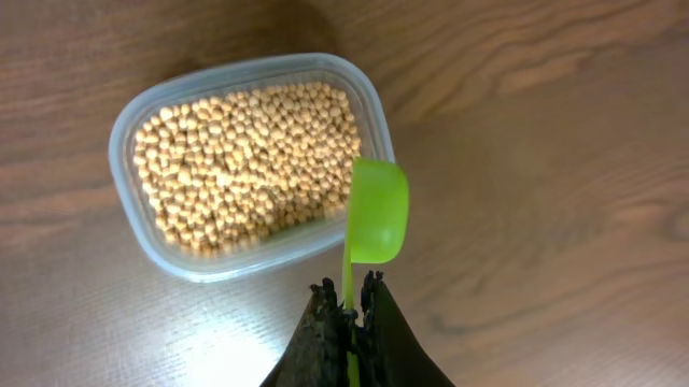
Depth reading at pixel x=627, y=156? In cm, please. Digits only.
38.9
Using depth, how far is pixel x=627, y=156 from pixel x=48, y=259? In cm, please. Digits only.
55.4
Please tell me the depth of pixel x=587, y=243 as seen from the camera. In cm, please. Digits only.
38.1
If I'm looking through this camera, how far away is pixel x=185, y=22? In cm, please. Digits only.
25.6
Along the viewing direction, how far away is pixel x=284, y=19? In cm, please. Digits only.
27.6
